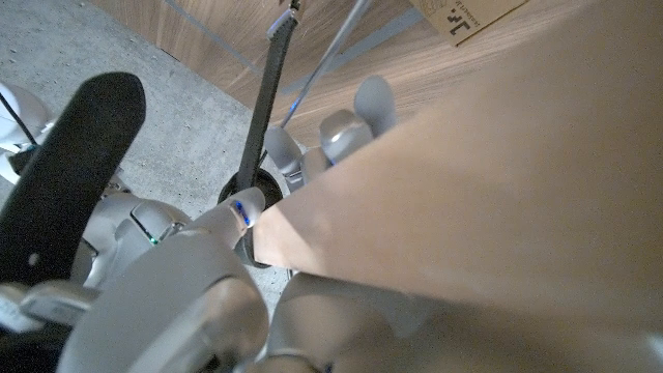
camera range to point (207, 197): 69.3 cm
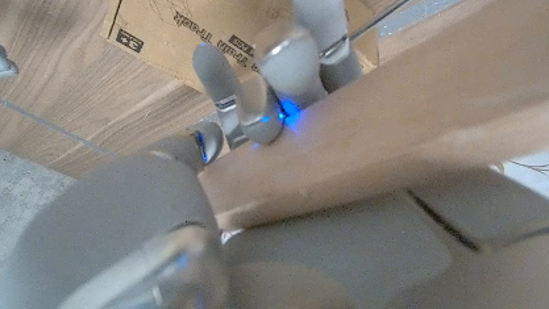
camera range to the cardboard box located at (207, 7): 21.5 cm
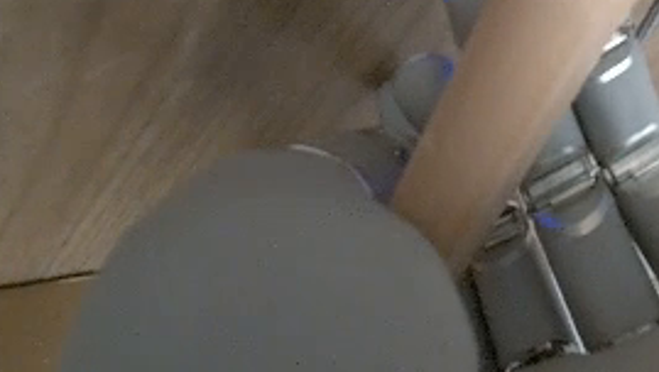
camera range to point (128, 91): 13.8 cm
